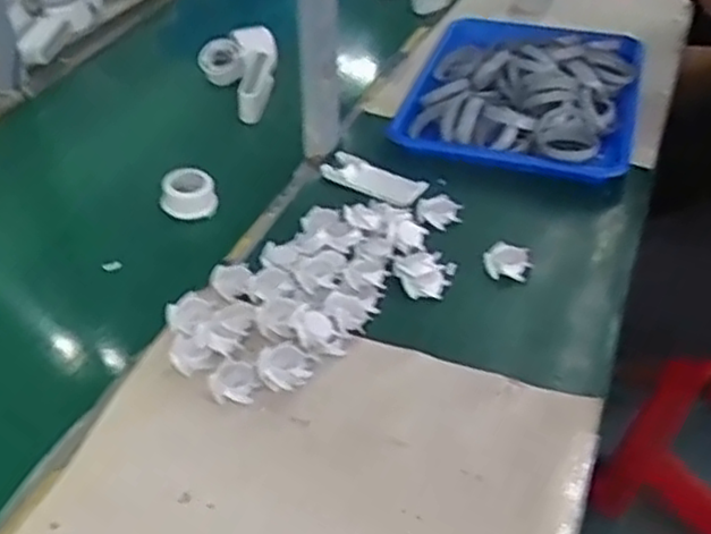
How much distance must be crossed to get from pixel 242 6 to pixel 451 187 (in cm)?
70.0

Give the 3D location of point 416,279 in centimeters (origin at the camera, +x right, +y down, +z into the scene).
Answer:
(5.3, 1.1, 68.8)

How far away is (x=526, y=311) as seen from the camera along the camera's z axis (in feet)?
2.204

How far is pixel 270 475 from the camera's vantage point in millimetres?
548

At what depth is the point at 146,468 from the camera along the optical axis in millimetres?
549

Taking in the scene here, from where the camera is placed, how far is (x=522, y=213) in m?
0.782

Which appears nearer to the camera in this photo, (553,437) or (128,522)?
(128,522)

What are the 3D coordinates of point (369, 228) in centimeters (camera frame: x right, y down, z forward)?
(1.2, -3.5, 71.8)

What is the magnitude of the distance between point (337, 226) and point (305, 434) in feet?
0.713

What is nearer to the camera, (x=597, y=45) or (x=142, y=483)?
(x=142, y=483)

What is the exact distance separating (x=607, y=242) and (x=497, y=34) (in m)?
0.383

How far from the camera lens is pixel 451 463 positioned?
0.555m

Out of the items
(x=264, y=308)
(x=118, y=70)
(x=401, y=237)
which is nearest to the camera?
(x=264, y=308)

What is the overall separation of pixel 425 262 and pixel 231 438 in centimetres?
23.2

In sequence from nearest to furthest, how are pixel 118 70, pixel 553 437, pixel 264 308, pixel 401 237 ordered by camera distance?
pixel 553 437 < pixel 264 308 < pixel 401 237 < pixel 118 70

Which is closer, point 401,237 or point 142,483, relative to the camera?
point 142,483

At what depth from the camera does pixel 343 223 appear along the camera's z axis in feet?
2.365

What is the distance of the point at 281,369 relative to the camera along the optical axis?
592 millimetres

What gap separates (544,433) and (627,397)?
0.635m

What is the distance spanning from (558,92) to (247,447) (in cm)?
52.2

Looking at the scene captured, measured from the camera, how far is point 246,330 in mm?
633

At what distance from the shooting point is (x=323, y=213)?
2.483ft

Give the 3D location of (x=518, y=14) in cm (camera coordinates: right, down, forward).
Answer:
(23.3, -36.2, 114.9)
